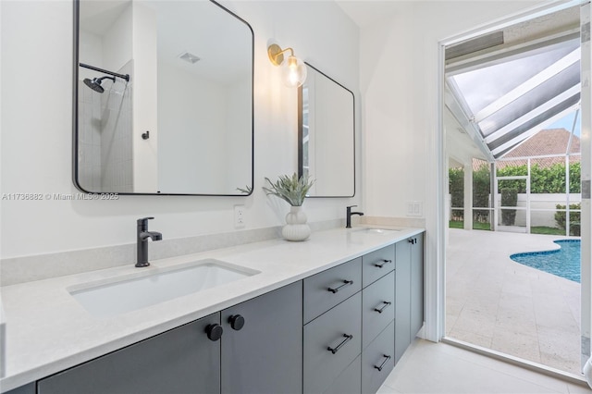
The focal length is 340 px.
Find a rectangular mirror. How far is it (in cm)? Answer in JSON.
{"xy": [326, 135], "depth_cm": 244.4}
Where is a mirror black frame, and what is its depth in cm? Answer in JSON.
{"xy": [302, 133], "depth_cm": 220.8}
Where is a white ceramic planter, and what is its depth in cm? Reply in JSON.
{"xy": [296, 225], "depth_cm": 188.4}
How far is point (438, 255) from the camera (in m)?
2.44
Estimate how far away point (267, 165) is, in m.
1.96
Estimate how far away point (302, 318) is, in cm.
129.7
